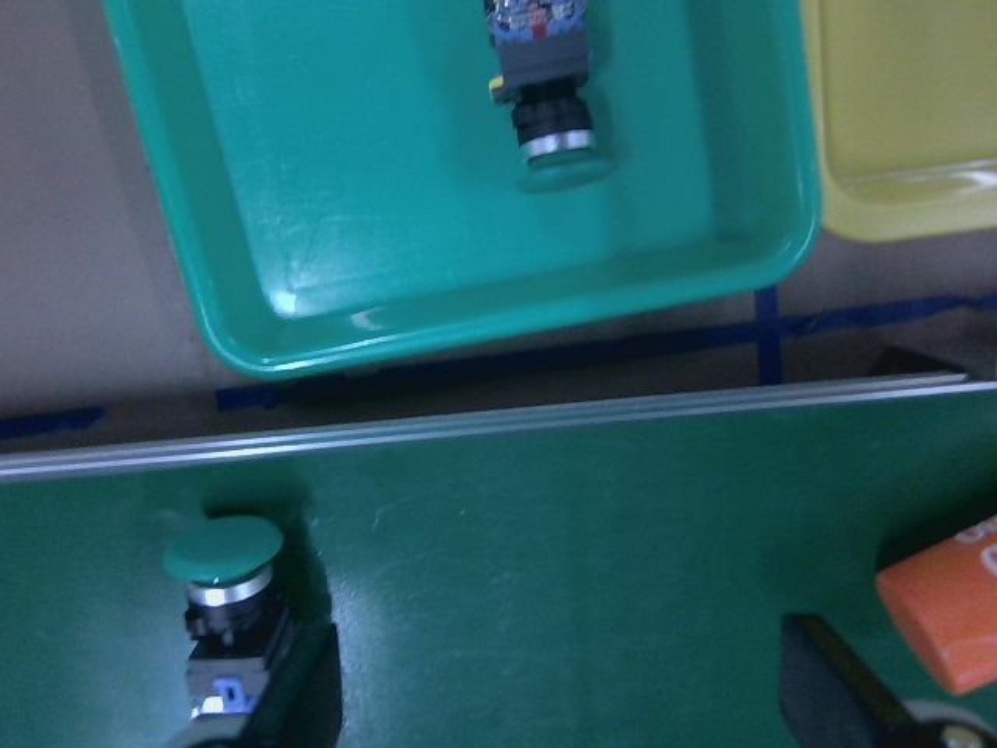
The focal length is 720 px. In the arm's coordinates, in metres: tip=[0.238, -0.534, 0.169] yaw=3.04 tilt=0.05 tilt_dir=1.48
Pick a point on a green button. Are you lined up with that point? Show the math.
Green button: at (220, 552)
Where the gripper would land: (534, 486)
Offset right in the picture: about -0.112 m
Offset up in the picture: about -0.018 m
Picture right, in the arm's axes = (cos(yaw), sin(yaw)) = (cos(3.04), sin(3.04)) = (-0.995, 0.101)
Picture up, in the arm's axes = (-sin(yaw), cos(yaw)) = (-0.101, -0.995)
Move = offset right * picture right + offset up * picture up = -0.112 * (-0.995, 0.101) + (-0.018) * (-0.101, -0.995) = (0.113, 0.007) m
Target = tip + move = (0.238, -0.534) + (0.113, 0.007) = (0.351, -0.527) m
Distance to move = sqrt(0.113^2 + 0.007^2) = 0.113 m
Lined up (within 0.02 m)? 0.113 >= 0.02, so no
